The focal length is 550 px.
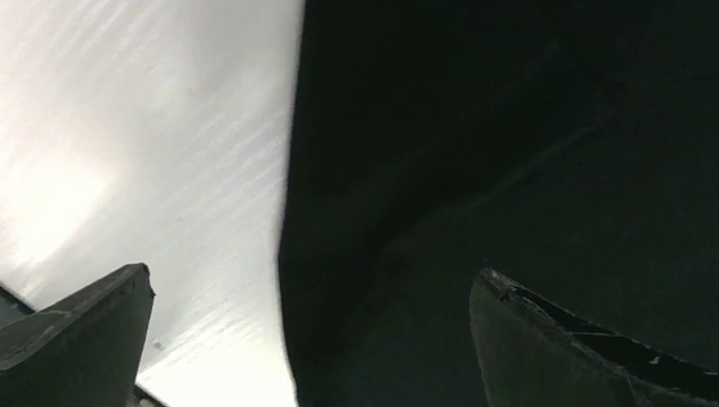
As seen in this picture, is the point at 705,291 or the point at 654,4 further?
the point at 705,291

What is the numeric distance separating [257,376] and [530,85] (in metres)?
0.149

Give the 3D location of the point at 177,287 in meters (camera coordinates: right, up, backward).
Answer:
(-0.068, -0.031, -0.199)

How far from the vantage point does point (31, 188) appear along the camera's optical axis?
178mm

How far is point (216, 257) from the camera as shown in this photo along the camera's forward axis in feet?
0.635

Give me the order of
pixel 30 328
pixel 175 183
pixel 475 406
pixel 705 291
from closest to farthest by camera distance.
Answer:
pixel 30 328, pixel 175 183, pixel 705 291, pixel 475 406

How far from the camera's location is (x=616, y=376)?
8.2 cm

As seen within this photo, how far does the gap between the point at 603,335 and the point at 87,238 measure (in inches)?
6.49

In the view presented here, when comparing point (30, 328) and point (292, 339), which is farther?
point (292, 339)

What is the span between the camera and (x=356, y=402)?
0.228m

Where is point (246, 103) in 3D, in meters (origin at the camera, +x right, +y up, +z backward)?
(-0.035, 0.031, -0.168)

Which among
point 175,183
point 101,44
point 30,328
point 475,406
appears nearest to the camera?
point 30,328

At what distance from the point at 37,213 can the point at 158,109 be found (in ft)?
0.201

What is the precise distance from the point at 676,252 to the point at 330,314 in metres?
0.121

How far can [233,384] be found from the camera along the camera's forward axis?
0.222 meters

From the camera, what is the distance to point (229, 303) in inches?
8.00

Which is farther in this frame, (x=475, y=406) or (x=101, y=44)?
(x=475, y=406)

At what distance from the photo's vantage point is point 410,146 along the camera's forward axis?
17.6 centimetres

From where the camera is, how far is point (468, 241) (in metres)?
0.193

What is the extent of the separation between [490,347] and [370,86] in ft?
0.267

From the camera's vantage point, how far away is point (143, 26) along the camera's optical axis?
0.156m

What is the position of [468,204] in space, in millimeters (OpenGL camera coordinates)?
(35, 0, -186)

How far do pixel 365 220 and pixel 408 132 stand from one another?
1.33 inches
